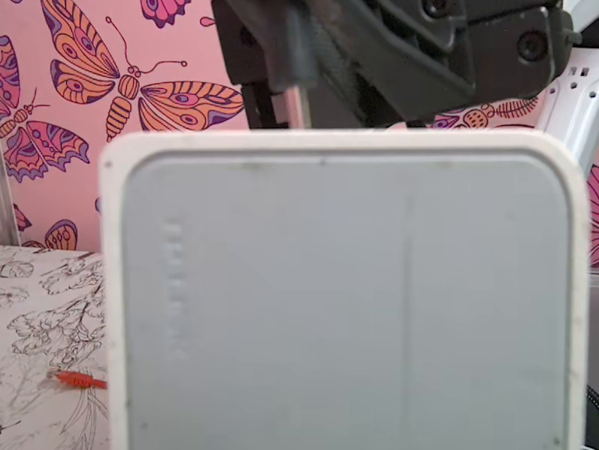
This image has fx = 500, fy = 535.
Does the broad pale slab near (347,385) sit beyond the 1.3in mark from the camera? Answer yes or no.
Yes.

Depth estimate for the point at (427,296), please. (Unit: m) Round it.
0.07m.

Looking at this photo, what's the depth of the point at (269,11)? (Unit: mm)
82mm.

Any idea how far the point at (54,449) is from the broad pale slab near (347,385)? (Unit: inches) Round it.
19in.

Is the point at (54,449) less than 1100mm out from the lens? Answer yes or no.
Yes.

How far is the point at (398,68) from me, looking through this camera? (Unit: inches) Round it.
4in.

